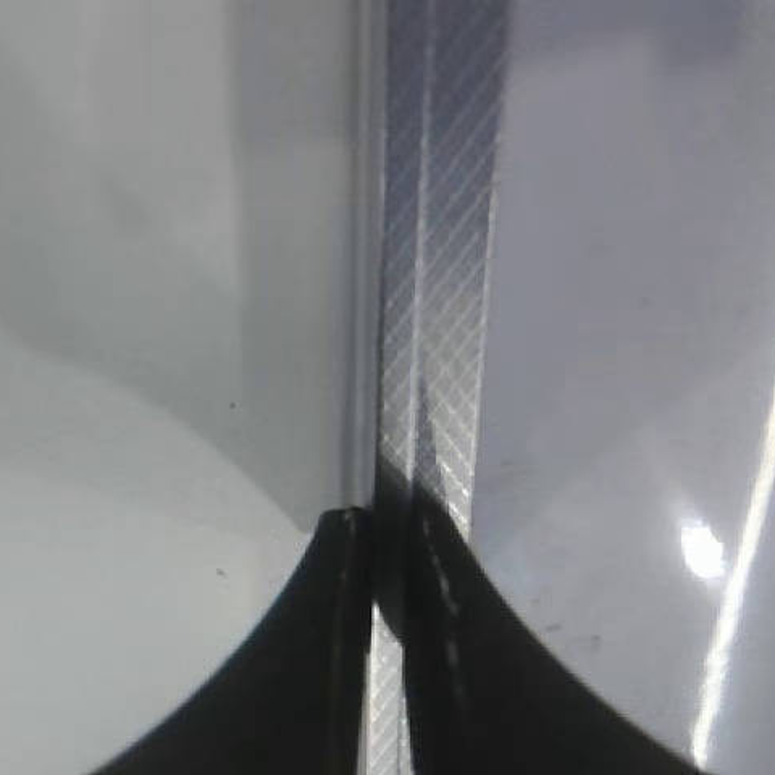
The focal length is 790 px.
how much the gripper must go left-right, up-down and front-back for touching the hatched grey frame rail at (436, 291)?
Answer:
Looks like 0.3 inches right, 1.8 inches up and 0.4 inches forward.
